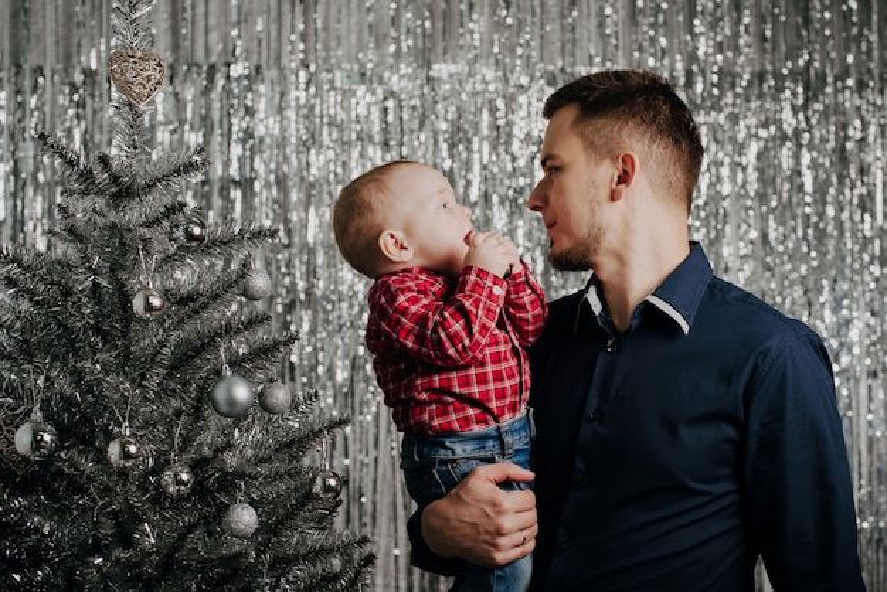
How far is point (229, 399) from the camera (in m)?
1.391
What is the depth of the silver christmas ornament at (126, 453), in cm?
132.1
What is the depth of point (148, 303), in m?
1.357
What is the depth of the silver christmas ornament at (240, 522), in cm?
141.7
